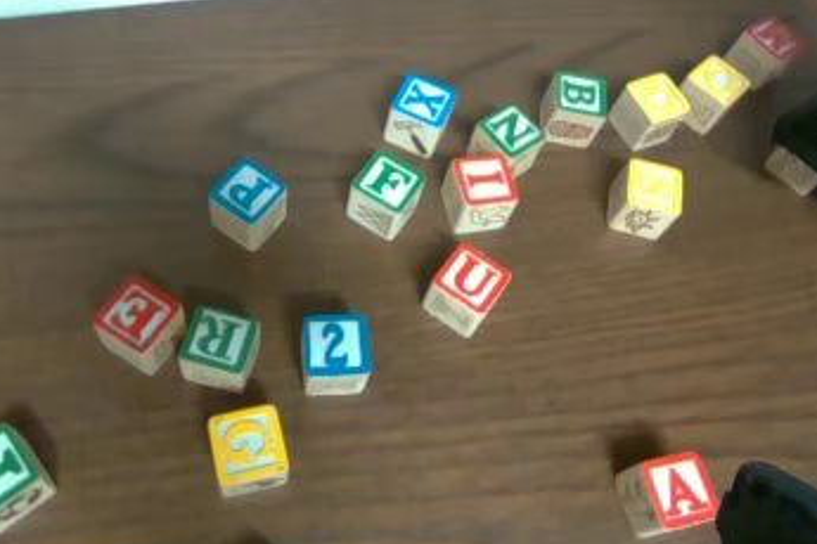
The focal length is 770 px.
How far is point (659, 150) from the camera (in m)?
0.467
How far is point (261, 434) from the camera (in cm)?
33.2
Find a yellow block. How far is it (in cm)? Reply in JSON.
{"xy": [654, 180], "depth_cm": 41.6}
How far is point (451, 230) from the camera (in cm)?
42.5
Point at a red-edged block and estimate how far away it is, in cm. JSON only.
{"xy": [138, 322], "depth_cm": 35.0}
